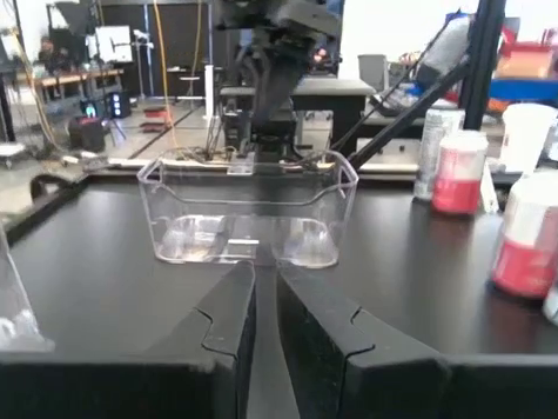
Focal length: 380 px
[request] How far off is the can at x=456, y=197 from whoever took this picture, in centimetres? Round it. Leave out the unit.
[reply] 60
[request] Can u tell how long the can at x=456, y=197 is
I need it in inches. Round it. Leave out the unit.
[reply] 5
